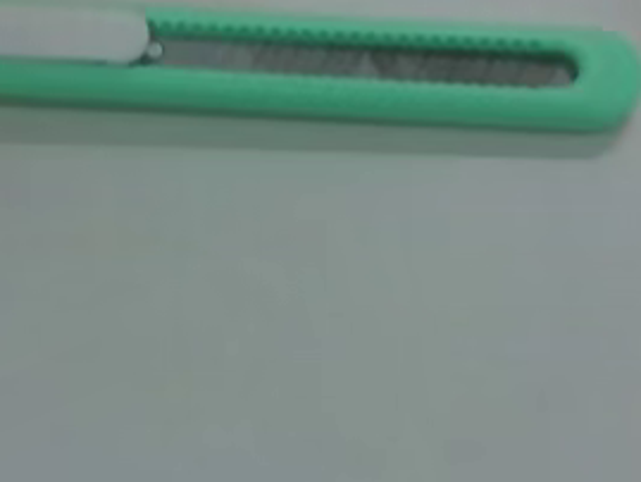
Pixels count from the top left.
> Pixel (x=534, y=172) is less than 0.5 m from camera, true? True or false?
true
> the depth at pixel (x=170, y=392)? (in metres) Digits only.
0.222
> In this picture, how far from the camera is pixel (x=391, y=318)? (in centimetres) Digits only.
22.6
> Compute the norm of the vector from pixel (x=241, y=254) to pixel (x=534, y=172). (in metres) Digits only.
0.047
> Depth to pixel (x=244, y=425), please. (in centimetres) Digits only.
22.0
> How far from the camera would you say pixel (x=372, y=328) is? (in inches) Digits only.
8.9
